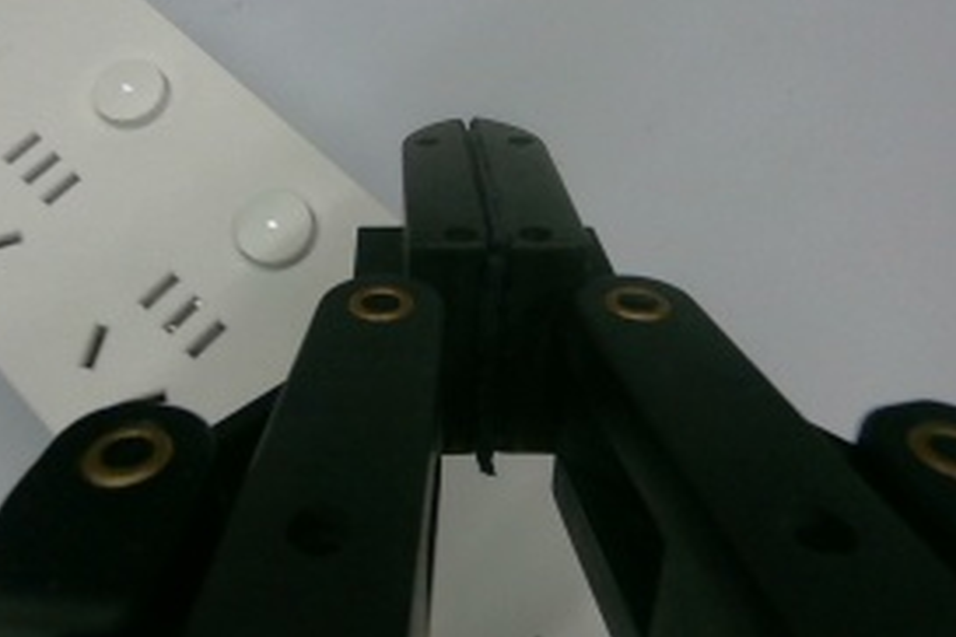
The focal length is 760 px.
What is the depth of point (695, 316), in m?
0.077
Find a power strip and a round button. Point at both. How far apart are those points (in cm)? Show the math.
Power strip: pixel (120, 218), depth ≈ 14.1 cm
Round button: pixel (274, 218), depth ≈ 13.9 cm
Difference across the image ≈ 2.9 cm
Depth difference = 14.1 - 13.9 = 0.2 cm
Distance = √(difference across the image² + depth difference²) = √(2.9² + 0.2²) = 2.9 cm
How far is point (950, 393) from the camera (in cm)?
15.5
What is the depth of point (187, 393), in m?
0.129
